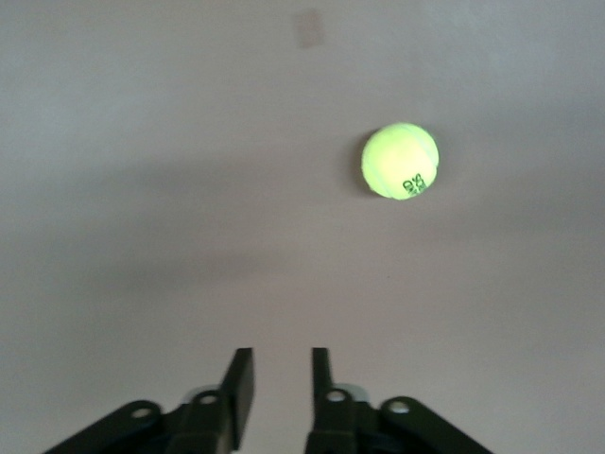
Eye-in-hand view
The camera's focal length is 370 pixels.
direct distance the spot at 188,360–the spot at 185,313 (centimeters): 6.5
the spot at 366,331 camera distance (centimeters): 42.5
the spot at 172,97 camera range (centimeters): 33.3
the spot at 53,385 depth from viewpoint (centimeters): 44.0
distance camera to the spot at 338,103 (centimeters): 33.7
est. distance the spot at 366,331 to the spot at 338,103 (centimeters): 25.3
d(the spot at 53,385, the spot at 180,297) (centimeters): 20.5
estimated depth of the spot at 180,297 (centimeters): 40.4
